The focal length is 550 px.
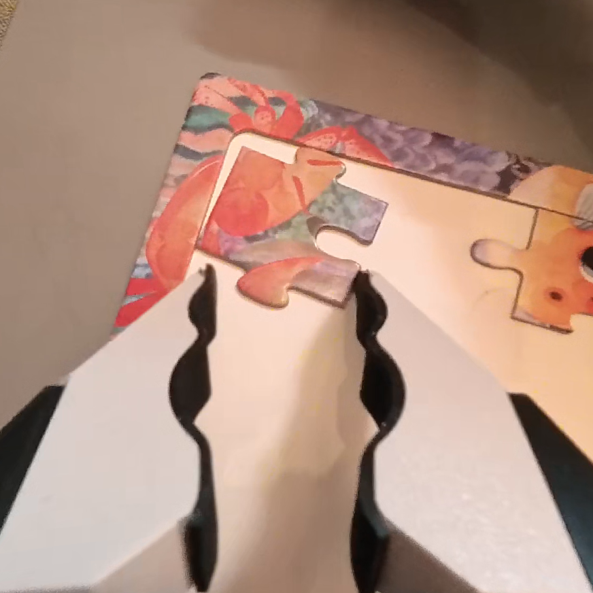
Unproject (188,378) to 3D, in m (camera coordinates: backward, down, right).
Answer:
(-0.099, 0.015, -0.020)

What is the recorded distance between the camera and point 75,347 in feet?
0.507

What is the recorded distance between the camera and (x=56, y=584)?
0.062 metres

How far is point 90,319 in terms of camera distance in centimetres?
15.6

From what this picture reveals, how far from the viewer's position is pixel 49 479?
7.5 cm

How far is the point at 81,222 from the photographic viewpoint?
16.3 cm

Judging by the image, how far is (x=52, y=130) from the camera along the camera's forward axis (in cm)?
17.1

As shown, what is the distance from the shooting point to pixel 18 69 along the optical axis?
0.176 metres

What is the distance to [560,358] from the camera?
0.500ft

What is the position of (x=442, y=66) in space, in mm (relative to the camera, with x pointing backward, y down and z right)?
(-174, -70, 45)

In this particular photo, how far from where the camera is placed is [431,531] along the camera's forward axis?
68 millimetres
